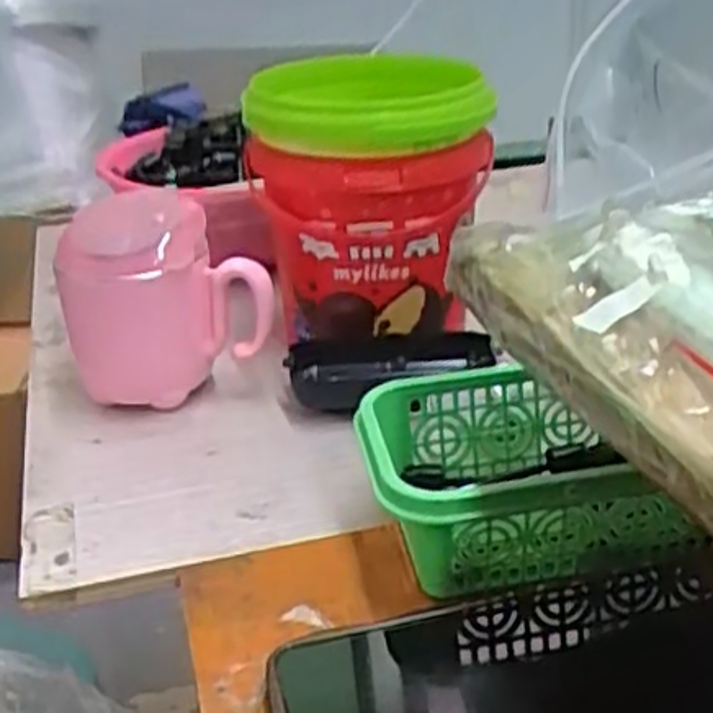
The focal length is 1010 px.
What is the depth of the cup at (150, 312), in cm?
53.5
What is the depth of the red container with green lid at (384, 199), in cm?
57.4
